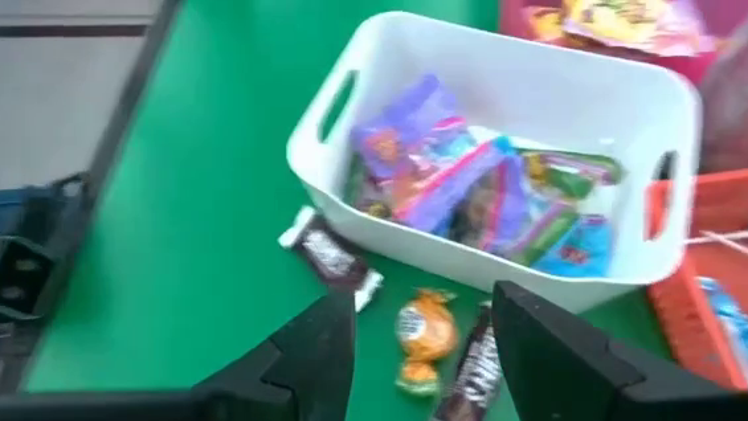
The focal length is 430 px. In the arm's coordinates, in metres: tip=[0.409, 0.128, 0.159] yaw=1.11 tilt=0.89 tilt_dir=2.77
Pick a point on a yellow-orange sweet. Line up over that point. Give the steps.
Yellow-orange sweet: pixel (424, 339)
Going straight down, the gripper lands at: (423, 406)
Gap right in the picture ≈ 0.002 m
Gap up in the picture ≈ 0.029 m
Picture right, in the arm's axes = (cos(yaw), sin(yaw)) = (cos(1.11), sin(1.11)) = (0.445, 0.896)
Picture up, in the arm's axes = (-sin(yaw), cos(yaw)) = (-0.896, 0.445)
Move = gap right * picture right + gap up * picture up = 0.002 * (0.445, 0.896) + 0.029 * (-0.896, 0.445) = (-0.025, 0.015) m
Target = tip + move = (0.409, 0.128) + (-0.025, 0.015) = (0.384, 0.143) m
Distance to move = sqrt((-0.025)^2 + 0.015^2) = 0.029 m
Lined up before moving (within 0.02 m)? 0.029 >= 0.02, so no
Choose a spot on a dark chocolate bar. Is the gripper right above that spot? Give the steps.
Dark chocolate bar: pixel (471, 383)
Going straight down, the gripper lands at: (423, 406)
Gap right in the picture ≈ 0.027 m
Gap up in the picture ≈ 0.009 m
Picture right, in the arm's axes = (cos(yaw), sin(yaw)) = (cos(1.11), sin(1.11)) = (0.445, 0.896)
Picture up, in the arm's axes = (-sin(yaw), cos(yaw)) = (-0.896, 0.445)
Move = gap right * picture right + gap up * picture up = 0.027 * (0.445, 0.896) + 0.009 * (-0.896, 0.445) = (0.004, 0.028) m
Target = tip + move = (0.409, 0.128) + (0.004, 0.028) = (0.413, 0.156) m
Distance to move = sqrt(0.004^2 + 0.028^2) = 0.028 m
Lined up (within 0.02 m)? 0.028 >= 0.02, so no
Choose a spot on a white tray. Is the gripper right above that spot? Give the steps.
White tray: pixel (489, 144)
Going straight down, the gripper lands at: (423, 406)
Gap right in the picture ≈ 0.044 m
Gap up in the picture ≈ 0.130 m
Picture right, in the arm's axes = (cos(yaw), sin(yaw)) = (cos(1.11), sin(1.11)) = (0.445, 0.896)
Picture up, in the arm's axes = (-sin(yaw), cos(yaw)) = (-0.896, 0.445)
Move = gap right * picture right + gap up * picture up = 0.044 * (0.445, 0.896) + 0.130 * (-0.896, 0.445) = (-0.097, 0.097) m
Target = tip + move = (0.409, 0.128) + (-0.097, 0.097) = (0.312, 0.225) m
Distance to move = sqrt((-0.097)^2 + 0.097^2) = 0.137 m
Lined up (within 0.02 m)? 0.137 >= 0.02, so no
